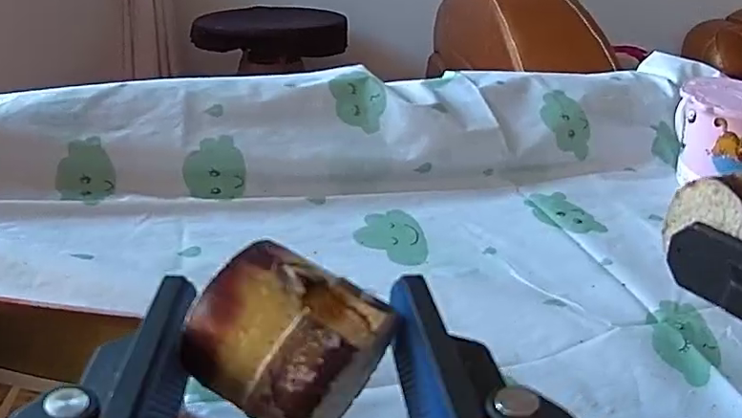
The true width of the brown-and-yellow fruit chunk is 0.033 meters.
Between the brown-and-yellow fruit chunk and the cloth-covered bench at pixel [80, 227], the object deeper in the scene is the cloth-covered bench.
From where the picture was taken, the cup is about 0.350 meters away.
